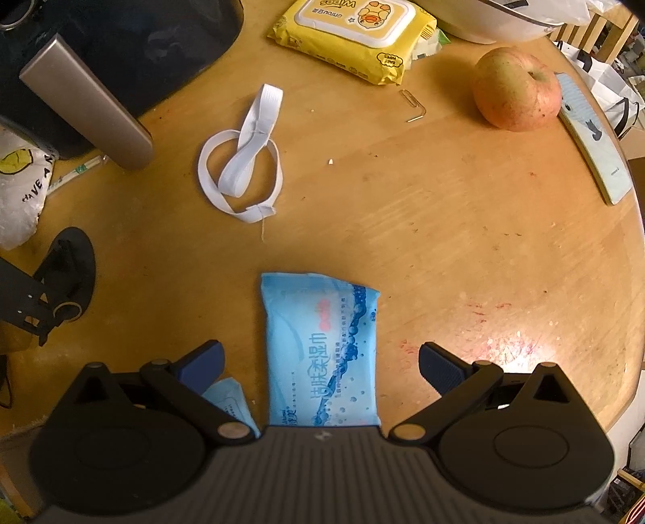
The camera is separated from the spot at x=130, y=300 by 21 cm.
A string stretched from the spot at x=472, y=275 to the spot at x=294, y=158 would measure 16 cm.
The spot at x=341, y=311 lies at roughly 18 cm from the camera.
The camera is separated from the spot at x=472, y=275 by 20 cm.
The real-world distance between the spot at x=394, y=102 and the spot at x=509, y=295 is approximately 18 cm.
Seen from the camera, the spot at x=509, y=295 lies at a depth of 20 cm.
